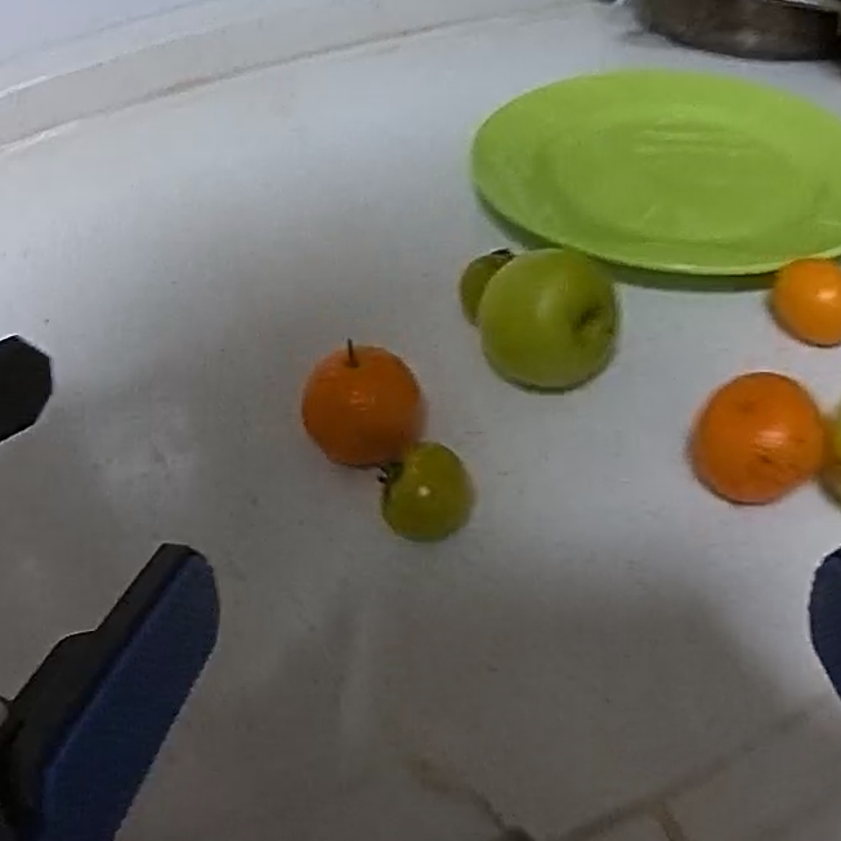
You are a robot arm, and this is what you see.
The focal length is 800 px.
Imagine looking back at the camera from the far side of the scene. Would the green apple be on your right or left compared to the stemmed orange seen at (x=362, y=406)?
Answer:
Left
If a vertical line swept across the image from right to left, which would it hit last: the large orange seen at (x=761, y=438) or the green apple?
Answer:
The green apple
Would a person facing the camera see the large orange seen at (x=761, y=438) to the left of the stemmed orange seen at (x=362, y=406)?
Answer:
Yes
